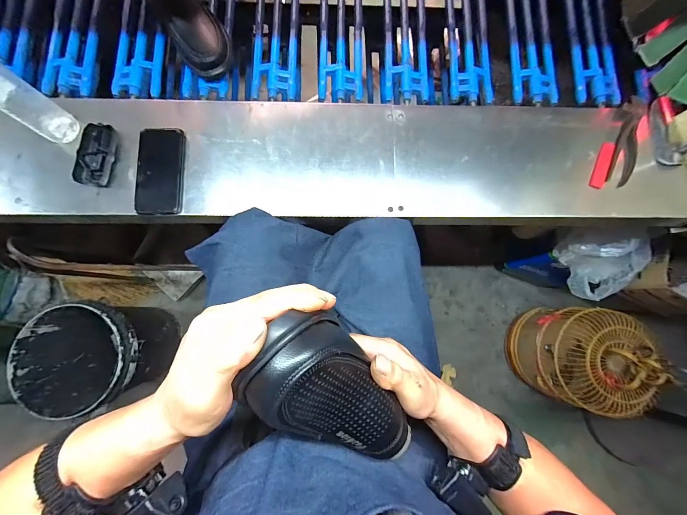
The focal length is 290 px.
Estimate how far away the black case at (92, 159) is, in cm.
52.8
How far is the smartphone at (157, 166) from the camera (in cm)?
53.7
